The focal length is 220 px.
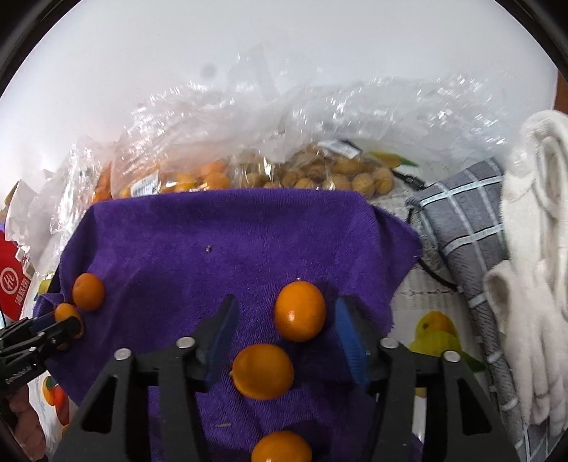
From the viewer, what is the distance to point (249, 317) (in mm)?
143

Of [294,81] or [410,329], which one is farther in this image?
[294,81]

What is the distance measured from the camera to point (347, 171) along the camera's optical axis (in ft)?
0.64

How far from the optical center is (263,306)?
14.7cm

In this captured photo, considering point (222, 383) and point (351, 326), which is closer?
point (351, 326)

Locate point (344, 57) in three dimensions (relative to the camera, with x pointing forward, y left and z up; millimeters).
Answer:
(154, -54, 161)

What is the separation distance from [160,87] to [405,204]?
12.12 inches

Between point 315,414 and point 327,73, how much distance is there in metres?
0.26

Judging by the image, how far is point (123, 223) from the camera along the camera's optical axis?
0.682 ft

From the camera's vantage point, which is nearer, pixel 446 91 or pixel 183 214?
pixel 446 91

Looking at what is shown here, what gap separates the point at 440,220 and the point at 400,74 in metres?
0.14

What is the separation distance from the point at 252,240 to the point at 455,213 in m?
0.17

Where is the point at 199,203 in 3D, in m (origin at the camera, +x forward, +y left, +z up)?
(0.187, 0.075, 0.025)

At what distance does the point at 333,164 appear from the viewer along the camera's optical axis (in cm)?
19.5

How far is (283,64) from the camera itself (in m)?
0.15

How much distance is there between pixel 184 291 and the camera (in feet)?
0.53

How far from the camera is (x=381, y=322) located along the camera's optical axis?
101 millimetres

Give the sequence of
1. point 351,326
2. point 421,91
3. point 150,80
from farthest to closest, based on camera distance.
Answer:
point 150,80, point 421,91, point 351,326

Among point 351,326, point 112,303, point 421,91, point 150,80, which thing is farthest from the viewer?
point 150,80

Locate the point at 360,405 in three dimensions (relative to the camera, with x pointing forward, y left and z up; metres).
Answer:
(0.081, -0.038, -0.087)

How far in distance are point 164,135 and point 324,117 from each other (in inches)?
7.36

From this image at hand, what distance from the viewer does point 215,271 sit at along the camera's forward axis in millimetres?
170

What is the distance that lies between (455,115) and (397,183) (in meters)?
0.11
